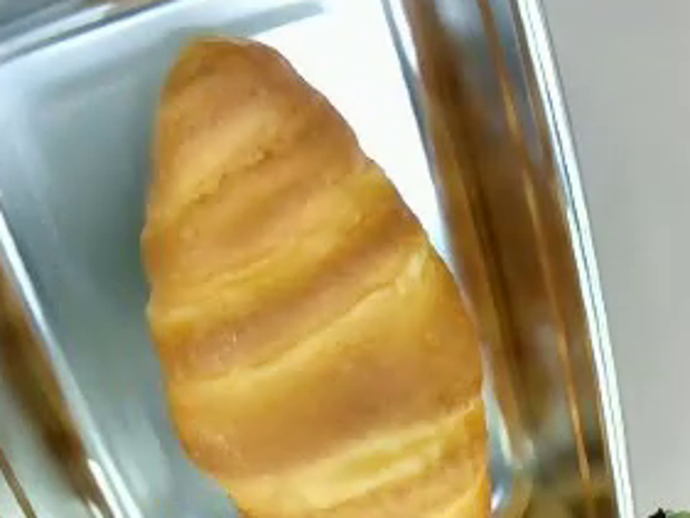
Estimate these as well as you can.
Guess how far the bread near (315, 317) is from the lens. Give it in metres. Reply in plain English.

Measured from the camera, the bread near (315, 317) is 0.151 metres away.

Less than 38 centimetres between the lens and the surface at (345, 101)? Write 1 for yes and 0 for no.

1

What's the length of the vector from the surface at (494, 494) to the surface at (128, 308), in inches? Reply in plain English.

The surface at (494, 494) and the surface at (128, 308) sit about 4.3 inches from each other.

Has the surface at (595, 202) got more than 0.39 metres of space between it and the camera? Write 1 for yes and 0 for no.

0

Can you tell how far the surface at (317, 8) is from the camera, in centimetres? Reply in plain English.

In camera coordinates, the surface at (317, 8) has a depth of 19.0 centimetres.

